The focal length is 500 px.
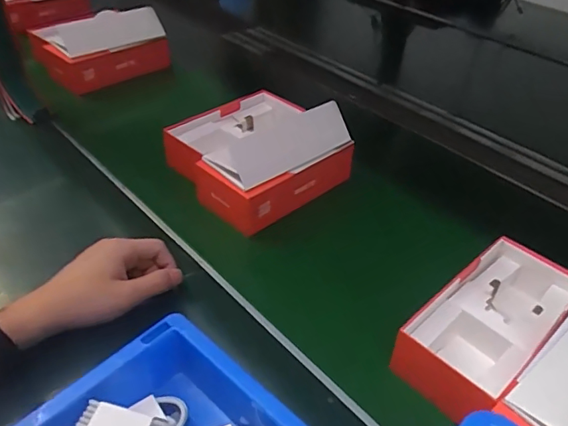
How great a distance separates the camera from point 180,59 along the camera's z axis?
0.885m

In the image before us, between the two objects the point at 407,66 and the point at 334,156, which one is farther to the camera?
the point at 407,66

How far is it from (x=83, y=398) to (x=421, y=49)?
126.0cm

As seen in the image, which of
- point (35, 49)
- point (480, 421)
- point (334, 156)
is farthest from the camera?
point (35, 49)

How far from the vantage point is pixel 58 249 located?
597 millimetres

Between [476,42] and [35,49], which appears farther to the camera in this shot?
[476,42]

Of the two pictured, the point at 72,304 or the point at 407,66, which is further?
the point at 407,66

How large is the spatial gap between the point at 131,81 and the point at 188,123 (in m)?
0.273

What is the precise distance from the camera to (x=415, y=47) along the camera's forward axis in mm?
1348

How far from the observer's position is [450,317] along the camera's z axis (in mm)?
444

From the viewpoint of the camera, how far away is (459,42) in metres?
1.309

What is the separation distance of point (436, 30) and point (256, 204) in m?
0.976

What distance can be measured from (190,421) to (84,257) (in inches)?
6.87

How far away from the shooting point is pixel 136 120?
917 millimetres

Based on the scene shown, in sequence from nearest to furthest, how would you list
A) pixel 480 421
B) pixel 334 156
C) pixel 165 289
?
pixel 480 421
pixel 165 289
pixel 334 156

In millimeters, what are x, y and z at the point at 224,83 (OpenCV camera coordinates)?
(-111, -240, 940)

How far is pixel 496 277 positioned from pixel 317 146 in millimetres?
240

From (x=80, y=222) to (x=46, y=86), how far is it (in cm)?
33.7

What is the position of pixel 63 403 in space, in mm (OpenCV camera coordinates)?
(-144, 124, 331)

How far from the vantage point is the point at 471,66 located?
4.407ft

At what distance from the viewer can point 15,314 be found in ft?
1.341

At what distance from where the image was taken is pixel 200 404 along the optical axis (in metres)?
0.389

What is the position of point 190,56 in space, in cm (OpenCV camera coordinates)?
(-16.6, -27.7, 89.4)
